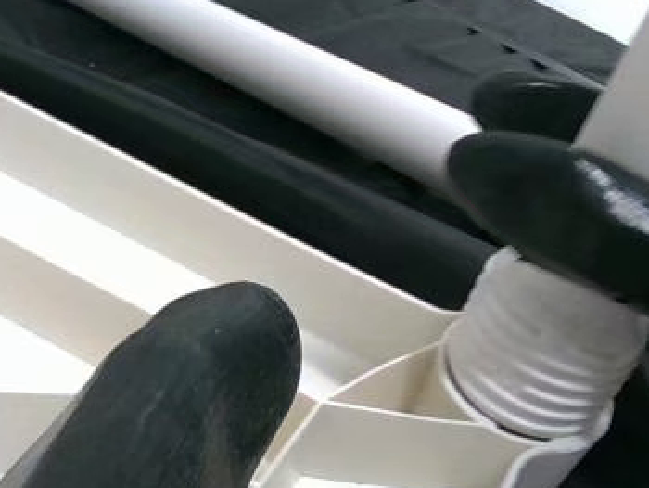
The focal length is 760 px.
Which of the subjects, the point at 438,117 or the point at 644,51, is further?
the point at 438,117

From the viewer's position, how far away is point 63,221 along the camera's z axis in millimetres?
271

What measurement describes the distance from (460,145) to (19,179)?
175 mm

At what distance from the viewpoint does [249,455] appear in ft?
0.281

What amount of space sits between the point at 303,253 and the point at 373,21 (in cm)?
27.2

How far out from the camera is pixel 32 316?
0.774 feet

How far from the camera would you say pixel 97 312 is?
8.87 inches

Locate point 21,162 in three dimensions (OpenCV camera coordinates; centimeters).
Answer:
(-10.6, -2.8, 28.1)

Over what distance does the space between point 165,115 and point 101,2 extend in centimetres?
9.3

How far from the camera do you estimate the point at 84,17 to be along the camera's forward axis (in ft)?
1.283

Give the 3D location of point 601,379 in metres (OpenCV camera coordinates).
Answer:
(0.073, 0.036, 0.189)

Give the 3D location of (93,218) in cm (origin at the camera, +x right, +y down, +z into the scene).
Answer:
(-7.9, -0.9, 27.3)

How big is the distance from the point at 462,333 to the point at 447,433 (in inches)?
1.10

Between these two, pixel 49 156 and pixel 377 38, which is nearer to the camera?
pixel 49 156

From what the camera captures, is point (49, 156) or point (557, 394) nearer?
point (557, 394)

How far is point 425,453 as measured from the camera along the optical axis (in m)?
0.199

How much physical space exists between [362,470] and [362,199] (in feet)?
0.411

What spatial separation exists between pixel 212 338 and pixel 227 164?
232 millimetres

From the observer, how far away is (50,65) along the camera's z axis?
33.6 cm

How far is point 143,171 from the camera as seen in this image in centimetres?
26.4

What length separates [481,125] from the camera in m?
0.209

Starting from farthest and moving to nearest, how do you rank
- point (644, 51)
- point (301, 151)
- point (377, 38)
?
point (377, 38) → point (301, 151) → point (644, 51)

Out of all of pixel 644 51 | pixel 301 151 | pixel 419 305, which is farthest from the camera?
pixel 301 151
